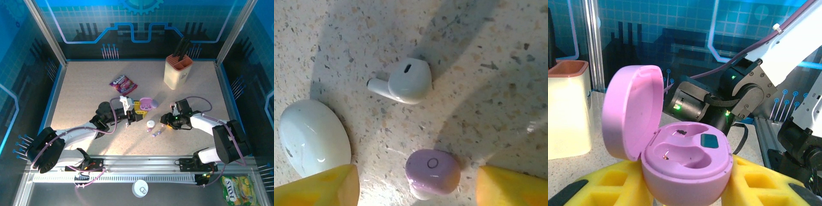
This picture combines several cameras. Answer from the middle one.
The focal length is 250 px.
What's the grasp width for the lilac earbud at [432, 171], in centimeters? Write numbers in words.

Two centimetres.

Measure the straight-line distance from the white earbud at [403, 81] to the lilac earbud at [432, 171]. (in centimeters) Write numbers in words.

Three centimetres.

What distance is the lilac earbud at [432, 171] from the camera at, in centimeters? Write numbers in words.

Nine centimetres.

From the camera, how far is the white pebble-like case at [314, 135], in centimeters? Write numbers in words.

Twelve centimetres.

